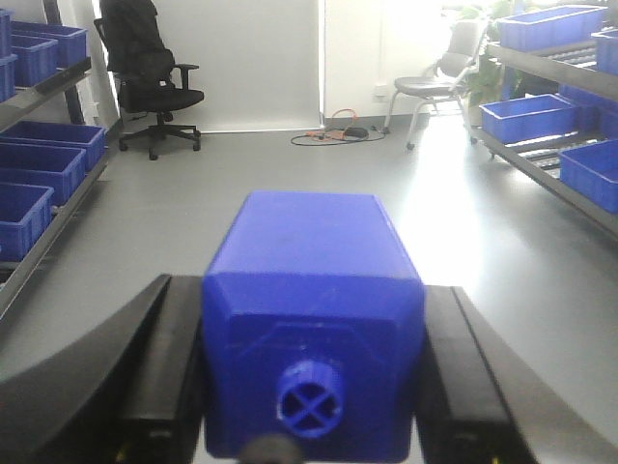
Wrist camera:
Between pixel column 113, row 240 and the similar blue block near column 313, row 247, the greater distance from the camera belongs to pixel column 113, row 240.
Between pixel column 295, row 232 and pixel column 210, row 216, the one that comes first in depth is pixel column 295, row 232.
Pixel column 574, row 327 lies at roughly 1.6 meters from the camera.
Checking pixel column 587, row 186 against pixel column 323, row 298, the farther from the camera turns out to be pixel column 587, row 186.
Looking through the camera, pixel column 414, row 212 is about 2.5 meters away.
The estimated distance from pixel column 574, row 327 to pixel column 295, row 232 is 1.8 meters.
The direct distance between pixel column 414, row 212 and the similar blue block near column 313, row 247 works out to 2.4 meters.
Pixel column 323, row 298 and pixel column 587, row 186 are 2.4 meters apart.
